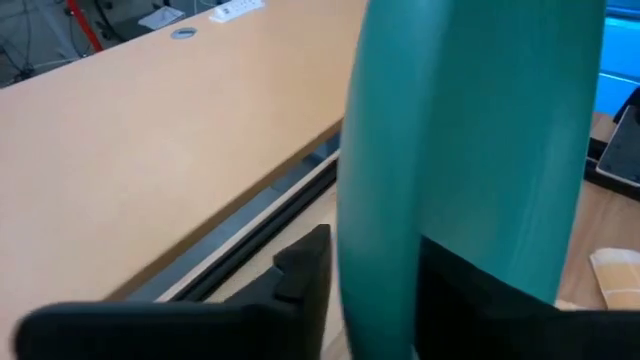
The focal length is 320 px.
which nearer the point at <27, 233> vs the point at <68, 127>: the point at <27, 233>
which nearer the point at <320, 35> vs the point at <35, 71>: the point at <320, 35>
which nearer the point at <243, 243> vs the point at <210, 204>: the point at <243, 243>
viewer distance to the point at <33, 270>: 41.6 cm
